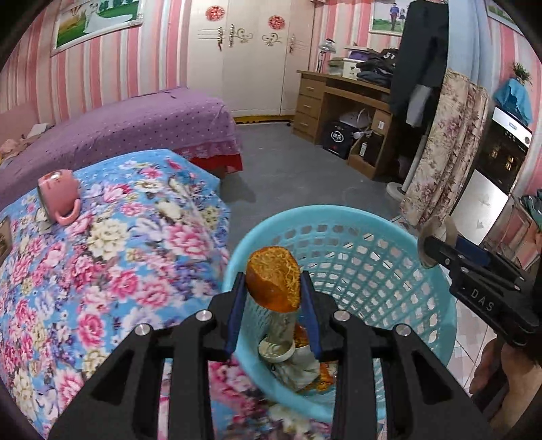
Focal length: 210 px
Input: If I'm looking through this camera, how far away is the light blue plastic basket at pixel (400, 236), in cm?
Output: 24.1 cm
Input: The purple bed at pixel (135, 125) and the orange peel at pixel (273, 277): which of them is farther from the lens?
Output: The purple bed
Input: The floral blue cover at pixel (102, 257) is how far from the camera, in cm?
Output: 17.0 cm
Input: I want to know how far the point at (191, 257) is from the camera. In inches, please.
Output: 7.7 in
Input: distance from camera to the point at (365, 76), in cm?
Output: 118.1 cm
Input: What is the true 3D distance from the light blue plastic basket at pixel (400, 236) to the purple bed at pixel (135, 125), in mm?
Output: 1009 mm
